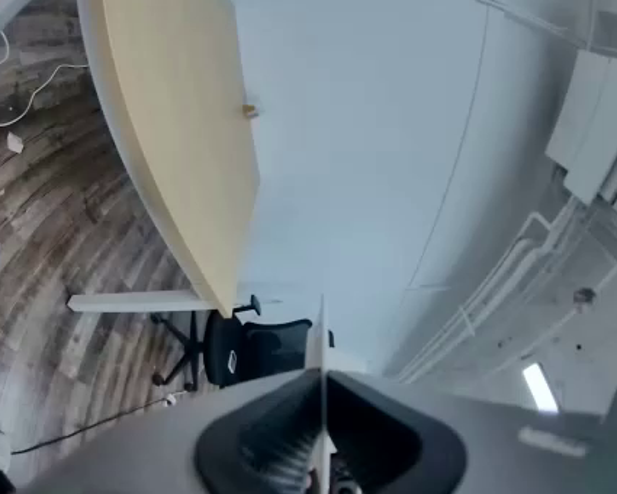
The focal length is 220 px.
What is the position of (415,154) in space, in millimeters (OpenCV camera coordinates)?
(740, -652, 1390)

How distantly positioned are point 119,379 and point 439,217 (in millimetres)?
2549

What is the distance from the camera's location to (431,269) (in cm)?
225.7

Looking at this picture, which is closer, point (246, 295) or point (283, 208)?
point (283, 208)

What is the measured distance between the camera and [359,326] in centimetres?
294.2

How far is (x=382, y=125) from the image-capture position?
1.25 meters

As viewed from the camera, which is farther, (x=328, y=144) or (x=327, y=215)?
(x=327, y=215)

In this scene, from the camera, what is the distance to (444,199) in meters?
1.65

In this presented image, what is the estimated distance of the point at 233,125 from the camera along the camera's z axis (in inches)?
33.58

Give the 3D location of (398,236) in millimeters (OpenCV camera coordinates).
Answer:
(803, -105, 1878)

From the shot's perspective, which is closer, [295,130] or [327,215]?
[295,130]

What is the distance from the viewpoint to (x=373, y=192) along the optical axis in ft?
5.15

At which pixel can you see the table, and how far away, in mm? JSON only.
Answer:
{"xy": [169, 84], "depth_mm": 381}

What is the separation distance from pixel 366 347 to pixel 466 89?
3732mm

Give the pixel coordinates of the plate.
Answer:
[321, 368]

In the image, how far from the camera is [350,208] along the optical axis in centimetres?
164.3

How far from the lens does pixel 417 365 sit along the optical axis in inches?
128.67

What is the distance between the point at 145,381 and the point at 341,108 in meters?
2.00

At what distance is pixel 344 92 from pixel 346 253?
4.179ft
